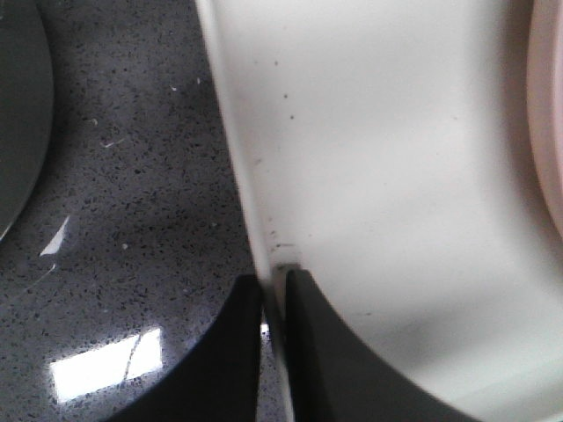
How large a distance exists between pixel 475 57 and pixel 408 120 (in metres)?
0.027

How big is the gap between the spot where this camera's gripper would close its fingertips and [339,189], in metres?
0.038

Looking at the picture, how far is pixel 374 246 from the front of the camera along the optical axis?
0.132 metres

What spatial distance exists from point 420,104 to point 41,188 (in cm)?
20.4

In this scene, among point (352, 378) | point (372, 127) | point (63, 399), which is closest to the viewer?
point (352, 378)

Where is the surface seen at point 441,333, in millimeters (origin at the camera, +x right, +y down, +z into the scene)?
(54, 45, 139)

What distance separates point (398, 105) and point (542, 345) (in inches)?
3.73

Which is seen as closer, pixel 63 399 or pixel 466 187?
pixel 466 187

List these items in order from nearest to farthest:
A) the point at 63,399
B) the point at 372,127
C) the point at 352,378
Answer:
the point at 352,378, the point at 372,127, the point at 63,399

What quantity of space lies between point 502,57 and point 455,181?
1.54 inches

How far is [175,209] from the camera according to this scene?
0.251 meters

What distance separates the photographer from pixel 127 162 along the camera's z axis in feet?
0.816

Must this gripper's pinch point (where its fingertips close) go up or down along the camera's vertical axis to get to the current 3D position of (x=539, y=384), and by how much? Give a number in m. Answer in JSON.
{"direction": "down", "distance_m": 0.035}

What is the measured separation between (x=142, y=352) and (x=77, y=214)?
84 mm

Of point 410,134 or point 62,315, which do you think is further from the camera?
point 62,315

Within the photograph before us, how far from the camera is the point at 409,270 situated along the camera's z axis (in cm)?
13.5

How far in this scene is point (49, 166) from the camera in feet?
0.796

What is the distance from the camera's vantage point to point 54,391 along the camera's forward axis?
23.6 centimetres

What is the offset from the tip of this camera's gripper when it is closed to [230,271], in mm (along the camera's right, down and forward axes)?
(-23, 17, 136)

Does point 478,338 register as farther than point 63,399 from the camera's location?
No

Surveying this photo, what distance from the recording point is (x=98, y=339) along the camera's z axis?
241 mm

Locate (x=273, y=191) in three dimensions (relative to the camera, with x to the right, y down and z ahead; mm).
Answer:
(1, 0, 127)

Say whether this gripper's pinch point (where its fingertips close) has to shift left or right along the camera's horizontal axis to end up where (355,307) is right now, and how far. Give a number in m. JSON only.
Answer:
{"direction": "right", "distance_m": 0.027}

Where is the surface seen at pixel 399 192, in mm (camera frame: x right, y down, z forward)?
(39, 0, 132)

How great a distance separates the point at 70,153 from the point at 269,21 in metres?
0.170

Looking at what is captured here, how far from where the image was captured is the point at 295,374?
3.71 inches

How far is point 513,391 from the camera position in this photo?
0.144 m
